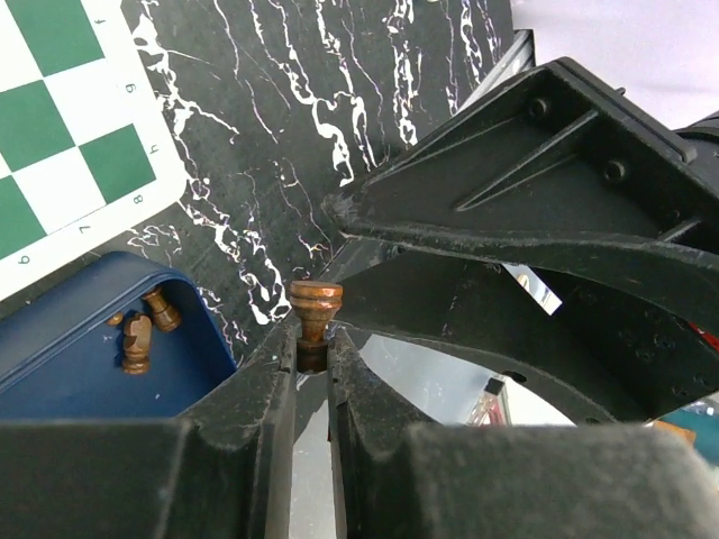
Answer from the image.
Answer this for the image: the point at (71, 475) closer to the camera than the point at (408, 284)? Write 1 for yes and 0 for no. 1
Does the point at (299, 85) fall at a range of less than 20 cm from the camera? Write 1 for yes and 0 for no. 0
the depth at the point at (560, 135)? 14.1 cm
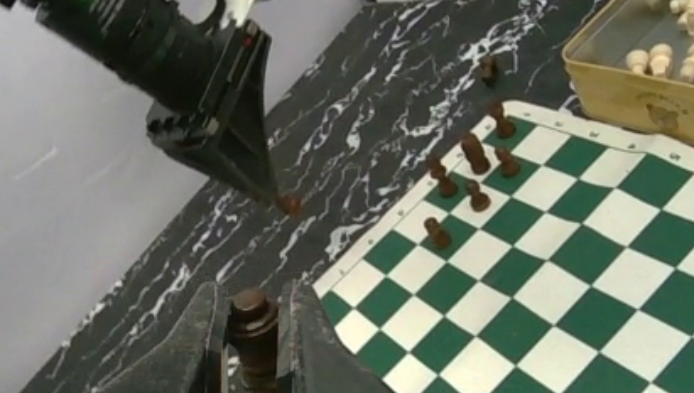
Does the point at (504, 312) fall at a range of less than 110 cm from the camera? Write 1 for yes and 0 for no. 1
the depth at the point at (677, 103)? 51.8 cm
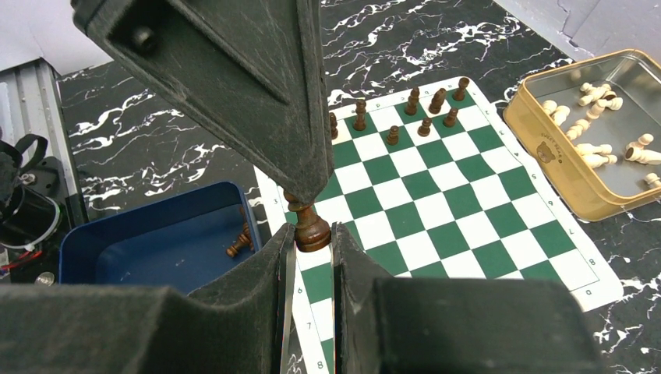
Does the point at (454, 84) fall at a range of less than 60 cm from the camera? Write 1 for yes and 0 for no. 1
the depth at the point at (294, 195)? 12.3 cm
